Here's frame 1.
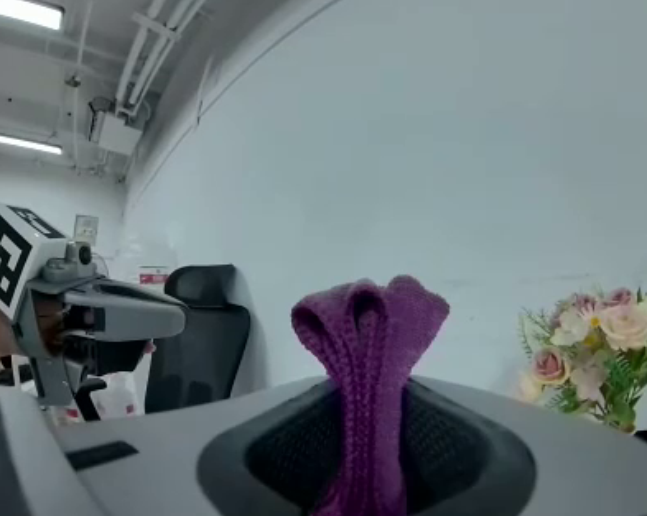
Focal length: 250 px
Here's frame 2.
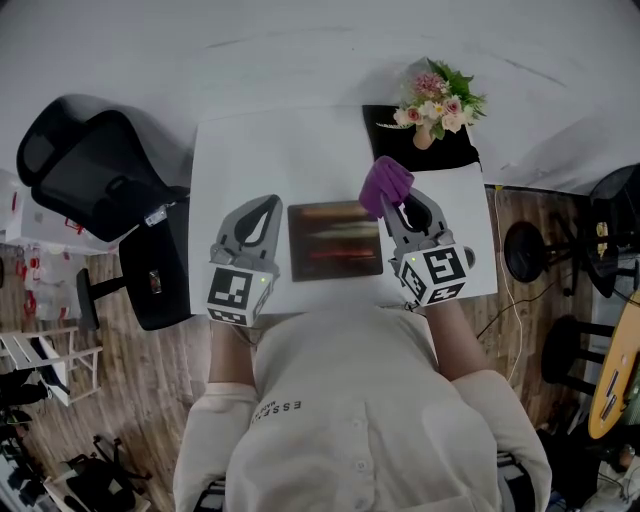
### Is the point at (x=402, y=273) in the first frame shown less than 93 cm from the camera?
Yes.

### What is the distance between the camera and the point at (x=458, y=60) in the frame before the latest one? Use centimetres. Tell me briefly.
40.6 cm or so.

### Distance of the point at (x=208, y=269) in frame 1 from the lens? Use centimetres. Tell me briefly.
That's 96.9 cm.

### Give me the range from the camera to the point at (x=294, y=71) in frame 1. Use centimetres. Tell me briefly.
Roughly 81.7 cm from the viewpoint.

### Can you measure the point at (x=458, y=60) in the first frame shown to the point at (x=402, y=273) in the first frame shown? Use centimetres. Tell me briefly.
My estimate is 50.2 cm.

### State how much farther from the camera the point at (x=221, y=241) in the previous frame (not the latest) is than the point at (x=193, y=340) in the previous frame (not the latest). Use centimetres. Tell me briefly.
By about 16.4 cm.

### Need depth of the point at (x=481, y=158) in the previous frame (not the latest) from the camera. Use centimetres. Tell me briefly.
Roughly 37.7 cm.

